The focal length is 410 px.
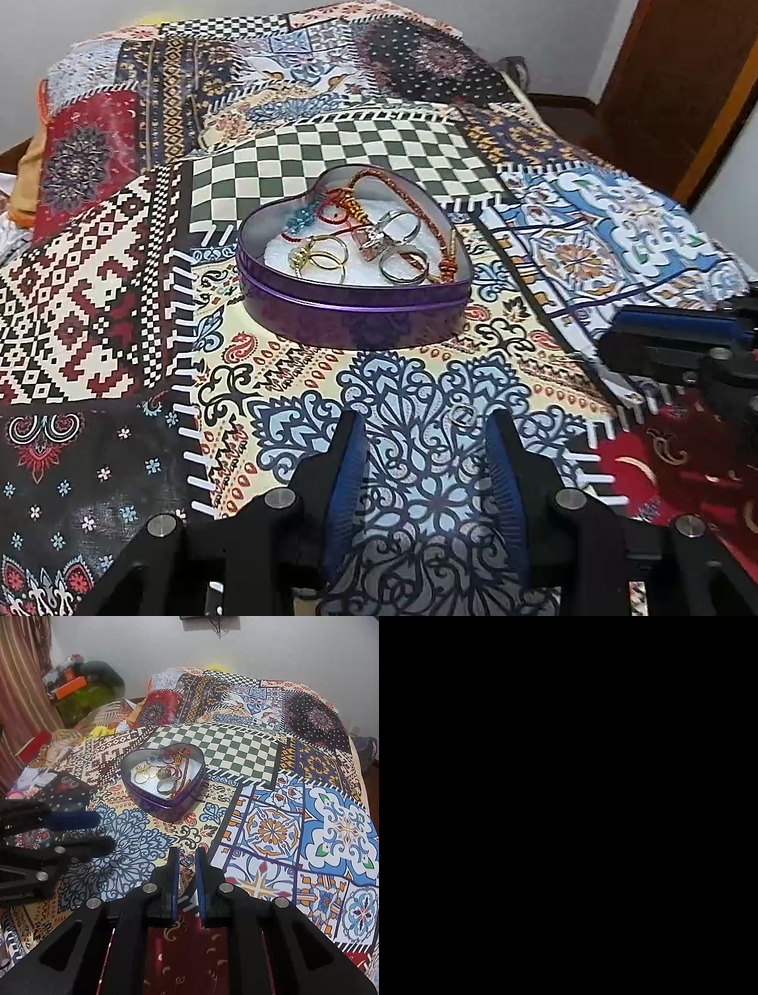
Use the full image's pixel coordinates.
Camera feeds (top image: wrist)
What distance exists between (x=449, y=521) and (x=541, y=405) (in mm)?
61

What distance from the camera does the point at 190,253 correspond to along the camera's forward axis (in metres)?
0.197

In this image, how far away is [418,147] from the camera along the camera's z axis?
277 millimetres

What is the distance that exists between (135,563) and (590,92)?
95.29 inches

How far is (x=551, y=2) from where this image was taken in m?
1.276

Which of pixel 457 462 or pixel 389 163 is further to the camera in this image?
pixel 389 163

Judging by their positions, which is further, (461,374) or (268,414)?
(461,374)

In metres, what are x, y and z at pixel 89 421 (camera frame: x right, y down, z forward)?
(-0.128, 0.047, 0.137)

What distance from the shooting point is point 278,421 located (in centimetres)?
13.8

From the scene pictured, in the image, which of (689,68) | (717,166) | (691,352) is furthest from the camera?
(689,68)

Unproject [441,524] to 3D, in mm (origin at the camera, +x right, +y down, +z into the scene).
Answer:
(19, 70, 117)

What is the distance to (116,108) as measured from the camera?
39.7 cm

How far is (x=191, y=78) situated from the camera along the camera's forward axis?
1.462 feet

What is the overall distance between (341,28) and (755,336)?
2.383 ft

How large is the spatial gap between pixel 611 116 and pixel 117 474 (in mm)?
2269

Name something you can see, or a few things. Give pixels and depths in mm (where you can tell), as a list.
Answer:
- patchwork bedspread (90, 317): 173 mm
- purple heart-shaped tin (354, 308): 151 mm
- red-and-gold beaded bracelet (427, 213)
- small silver ring (462, 416)

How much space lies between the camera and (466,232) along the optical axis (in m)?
0.230

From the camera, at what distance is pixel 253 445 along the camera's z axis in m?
0.131
